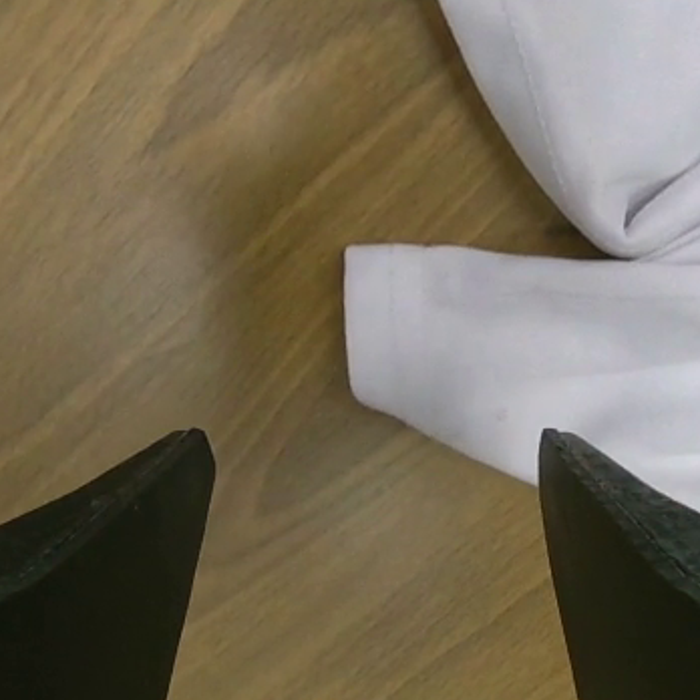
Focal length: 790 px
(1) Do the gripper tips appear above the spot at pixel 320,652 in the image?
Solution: yes
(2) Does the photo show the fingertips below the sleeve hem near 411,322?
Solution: yes
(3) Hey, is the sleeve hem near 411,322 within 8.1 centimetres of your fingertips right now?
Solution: yes
